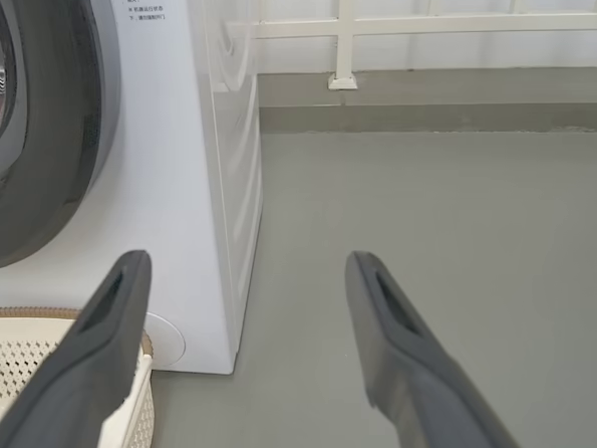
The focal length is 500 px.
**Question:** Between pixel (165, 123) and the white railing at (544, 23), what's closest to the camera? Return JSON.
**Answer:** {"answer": "pixel (165, 123)"}

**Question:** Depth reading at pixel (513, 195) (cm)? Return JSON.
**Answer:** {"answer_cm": 99.0}

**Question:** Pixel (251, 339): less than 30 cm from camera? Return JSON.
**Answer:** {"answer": false}

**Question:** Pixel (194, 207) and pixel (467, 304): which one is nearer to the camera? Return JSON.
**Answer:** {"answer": "pixel (194, 207)"}

